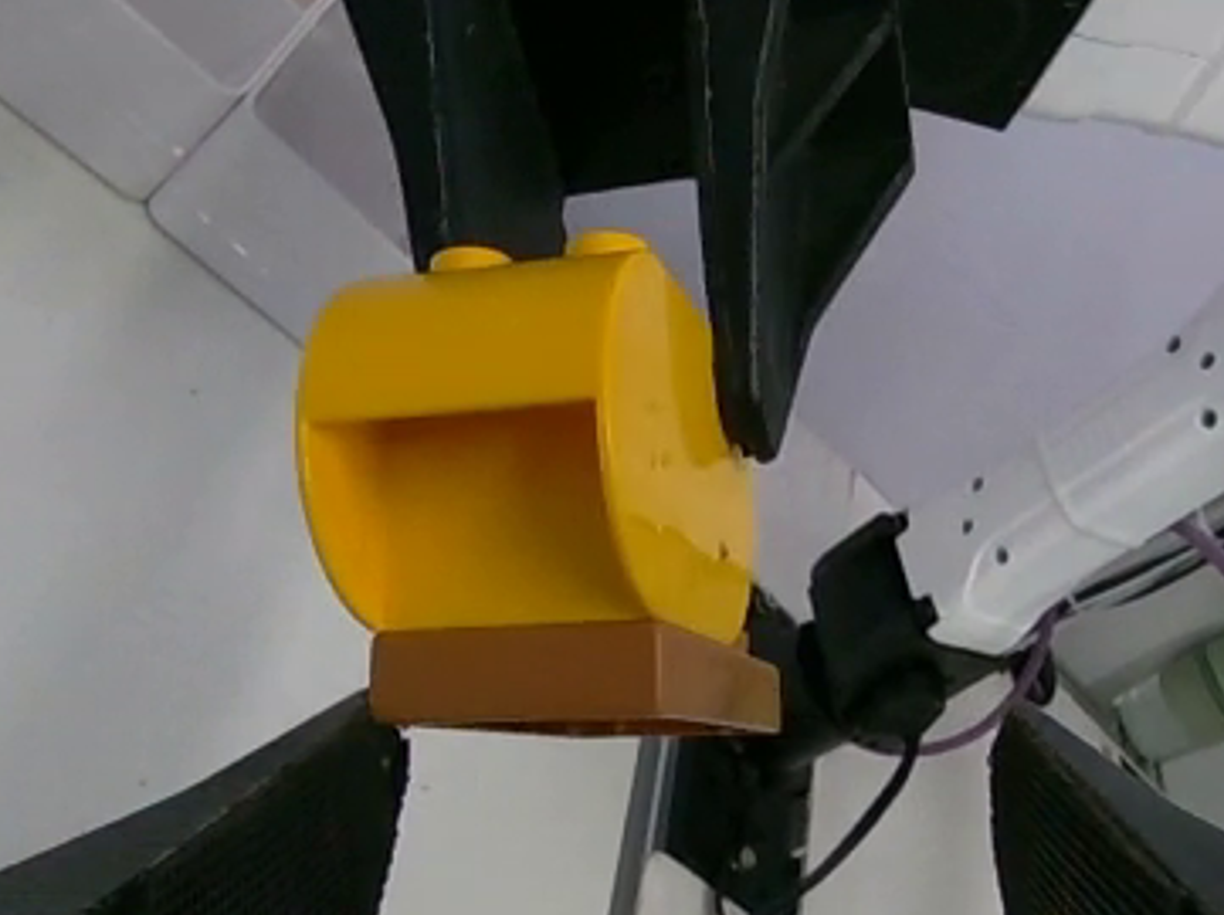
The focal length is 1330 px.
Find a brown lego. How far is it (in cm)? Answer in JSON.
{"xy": [622, 672], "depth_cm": 13.2}
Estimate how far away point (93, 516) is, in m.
0.445
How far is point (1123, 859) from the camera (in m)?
0.096
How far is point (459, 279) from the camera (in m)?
0.127
